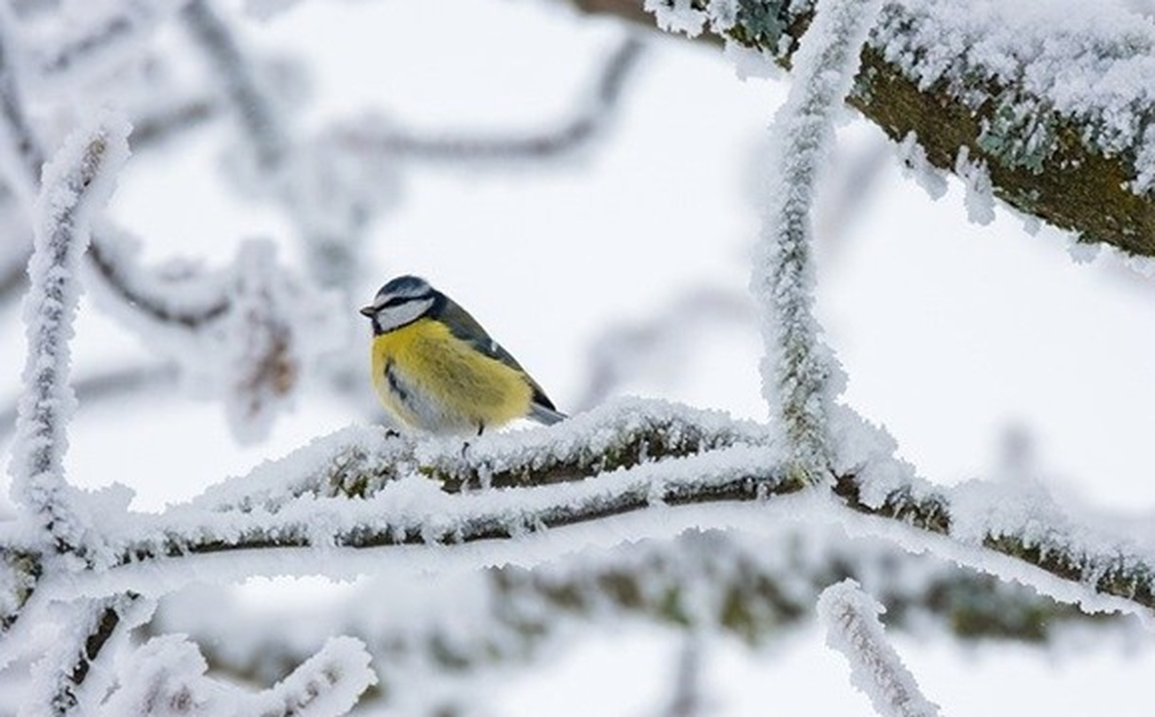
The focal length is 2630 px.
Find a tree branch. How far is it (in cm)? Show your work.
Pixel: (592, 498)
Edges: (122, 522), (1150, 554)
Apparent size = √((1150 - 122)² + (554 - 522)²) = 1028 px
Actual size ≈ 45.0 cm
Distance = focal length × actual size / apparent size = 2630 × 45.0 / 1028 = 115.1 cm
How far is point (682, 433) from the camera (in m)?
1.18
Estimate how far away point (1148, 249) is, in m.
1.21
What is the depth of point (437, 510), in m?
1.15
